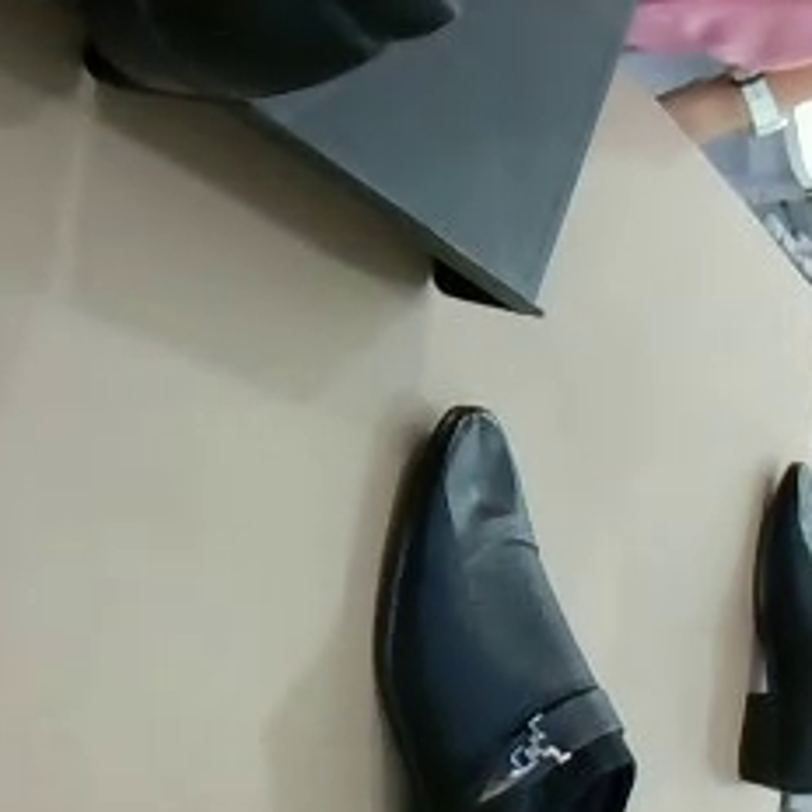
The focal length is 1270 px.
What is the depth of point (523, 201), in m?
0.518
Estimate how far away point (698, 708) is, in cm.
89.9
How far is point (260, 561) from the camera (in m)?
0.506
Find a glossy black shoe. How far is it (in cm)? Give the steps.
Position in the image: (505, 726)
Edges: (387, 707), (600, 689)
Size in the image = sqrt((600 - 387)^2 + (707 - 689)^2) = 214 px
True size: about 9.8 cm
Distance from the camera = focal length * true size / size in the image = 1270 * 9.8 / 214 = 58.2 cm
